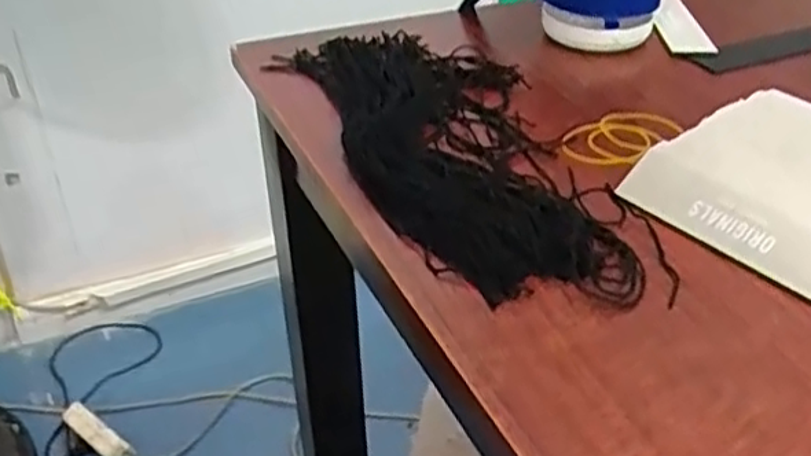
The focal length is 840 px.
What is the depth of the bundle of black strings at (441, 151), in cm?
47.8
